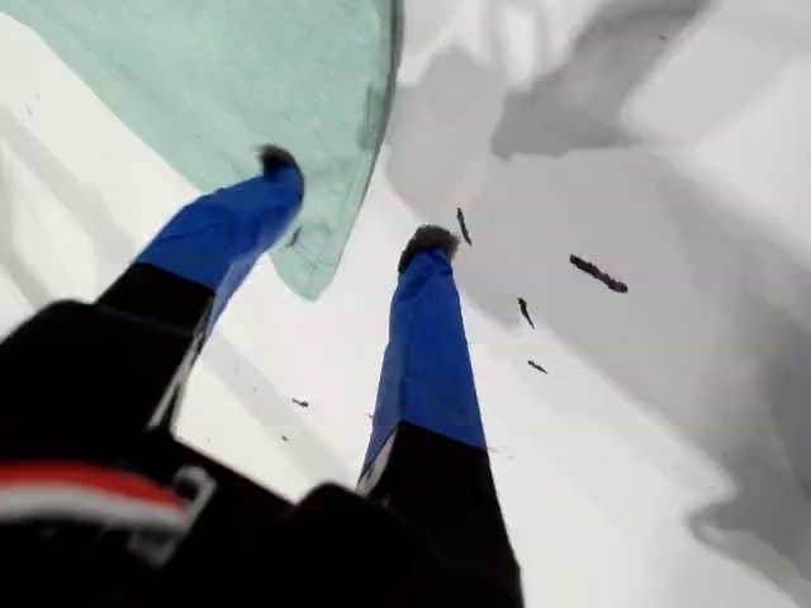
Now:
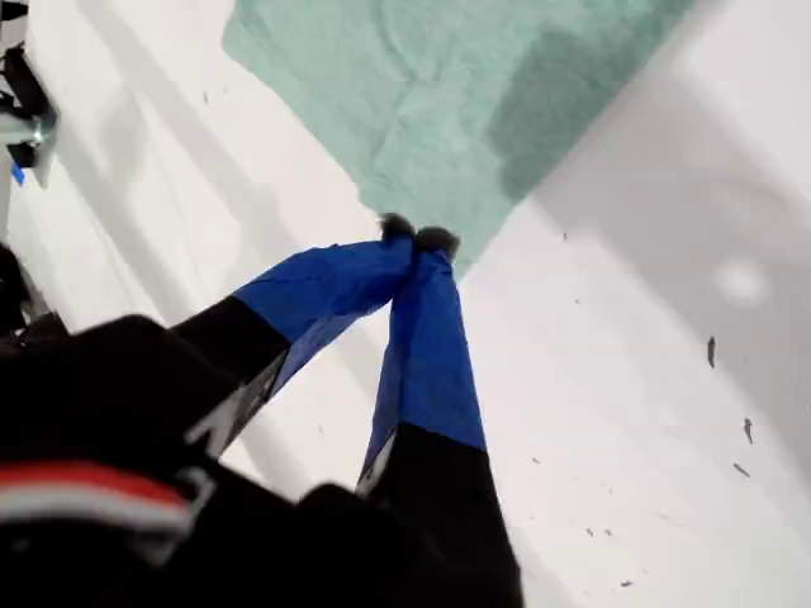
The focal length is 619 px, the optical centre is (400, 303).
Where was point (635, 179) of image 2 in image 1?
[401, 105]
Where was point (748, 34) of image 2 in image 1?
out of view
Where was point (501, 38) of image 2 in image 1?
out of view
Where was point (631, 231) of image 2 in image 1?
[417, 166]
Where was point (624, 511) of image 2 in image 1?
[512, 494]
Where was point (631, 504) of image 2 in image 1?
[517, 484]
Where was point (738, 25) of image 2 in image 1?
out of view
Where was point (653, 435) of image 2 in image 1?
[510, 397]
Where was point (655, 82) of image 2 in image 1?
out of view
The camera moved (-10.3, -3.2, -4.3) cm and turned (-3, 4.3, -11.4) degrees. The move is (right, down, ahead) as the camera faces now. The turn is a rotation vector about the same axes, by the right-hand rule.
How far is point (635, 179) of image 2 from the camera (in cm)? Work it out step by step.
Match in image 1: (401, 105)
Lens distortion: small
Corrected for the turn = (401, 105) rotated by (3, -4.3, 11.4) degrees = (398, 68)
Disparity in x = 398 - 635 = -237 px
Pixels from centre = 398 - 400 = -2 px
Depth = (focal length * move right - pixels from centre * move ahead) / disparity = (619 * (-10.3) - (-2) * (-4.3)) / (-237) = (-6375.7 - 8.6) / (-237) = -6384.3 / (-237) = 26.9 cm
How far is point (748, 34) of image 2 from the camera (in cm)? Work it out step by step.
Match in image 1: out of view, so can't triangulate
Depth by eye: about 23.0 cm
